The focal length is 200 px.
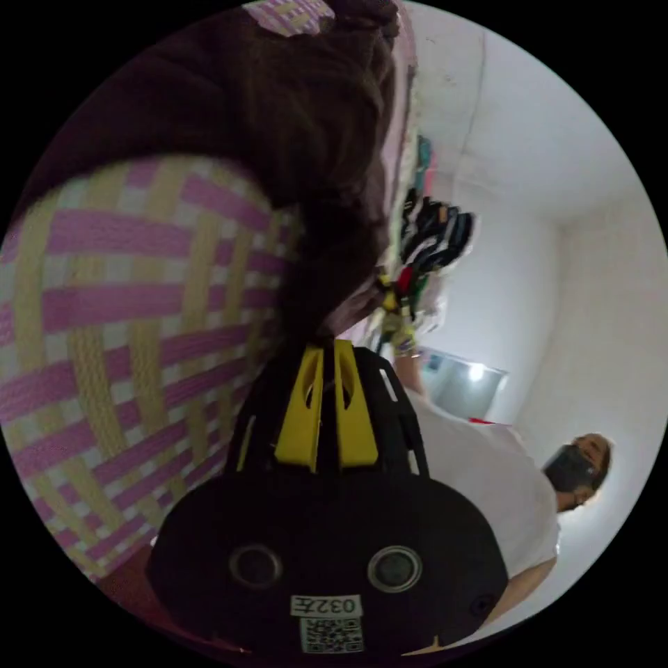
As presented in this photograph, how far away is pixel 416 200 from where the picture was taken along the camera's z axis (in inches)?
35.23

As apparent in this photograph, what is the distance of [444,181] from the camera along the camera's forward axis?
1.829 metres

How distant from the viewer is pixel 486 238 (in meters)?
1.857

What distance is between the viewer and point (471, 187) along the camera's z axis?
174.2 centimetres

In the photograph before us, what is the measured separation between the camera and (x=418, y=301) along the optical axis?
1011 millimetres

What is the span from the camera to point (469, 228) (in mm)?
949

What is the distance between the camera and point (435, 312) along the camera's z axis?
959mm

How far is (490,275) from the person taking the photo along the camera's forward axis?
1.939 meters
